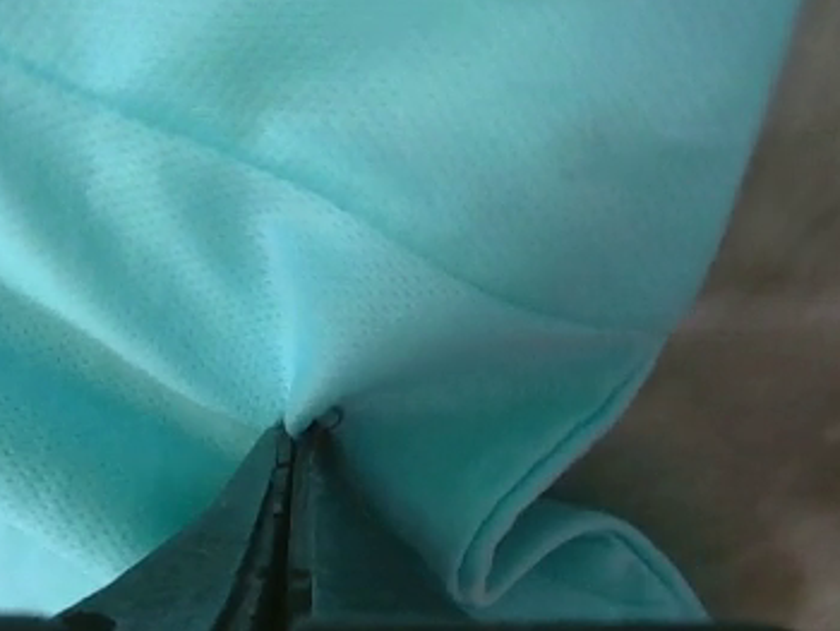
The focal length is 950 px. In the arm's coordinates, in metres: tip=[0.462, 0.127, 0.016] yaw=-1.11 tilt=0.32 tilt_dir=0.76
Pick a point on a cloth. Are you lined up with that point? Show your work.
Cloth: at (97, 121)
Where the gripper would land: (296, 450)
Gap right in the picture ~ -0.025 m
Gap up in the picture ~ 0.053 m
Picture right, in the arm's axes = (cos(yaw), sin(yaw)) = (cos(-1.11), sin(-1.11)) = (0.445, -0.896)
Picture up, in the arm's axes = (-sin(yaw), cos(yaw)) = (0.896, 0.445)
Move = gap right * picture right + gap up * picture up = -0.025 * (0.445, -0.896) + 0.053 * (0.896, 0.445) = (0.036, 0.046) m
New position = tip + move = (0.462, 0.127) + (0.036, 0.046) = (0.498, 0.173) m
Length of the move = sqrt(0.036**2 + 0.046**2) = 0.058 m
Lined up (within 0.02 m)? 0.058 >= 0.02, so no
